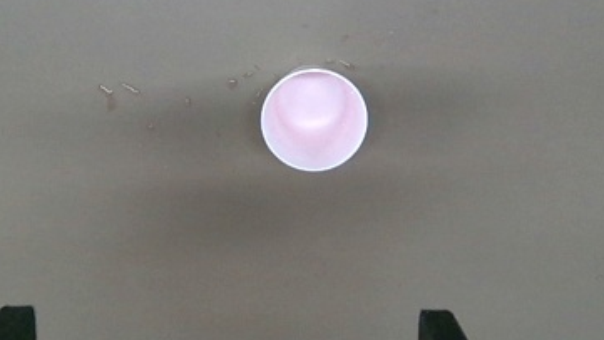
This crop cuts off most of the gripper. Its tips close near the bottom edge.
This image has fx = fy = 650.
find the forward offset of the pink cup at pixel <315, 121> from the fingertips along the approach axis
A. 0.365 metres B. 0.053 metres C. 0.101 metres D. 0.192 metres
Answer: A.
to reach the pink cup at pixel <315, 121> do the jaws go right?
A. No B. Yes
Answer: B.
